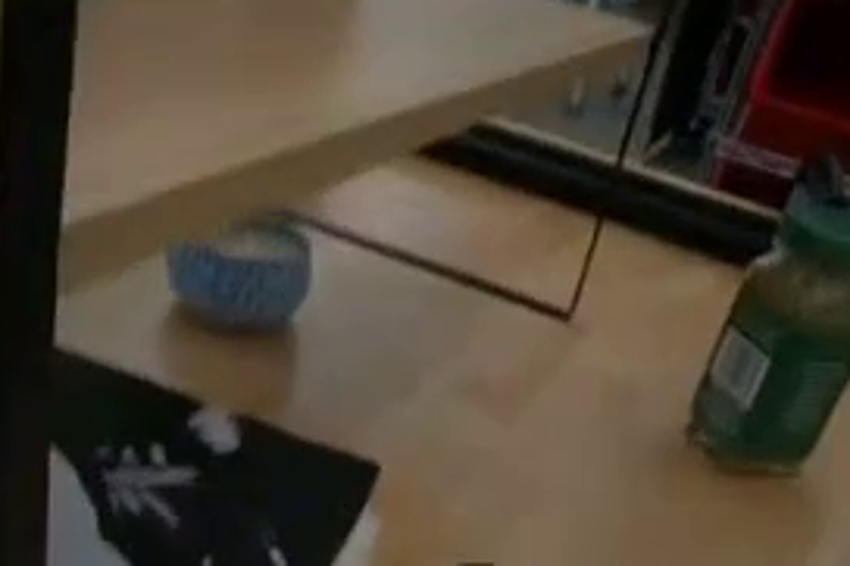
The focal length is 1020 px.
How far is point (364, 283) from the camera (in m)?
0.52
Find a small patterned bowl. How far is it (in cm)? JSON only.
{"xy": [242, 273], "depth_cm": 43.1}
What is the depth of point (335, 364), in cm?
43.2
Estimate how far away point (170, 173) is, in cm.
15.9
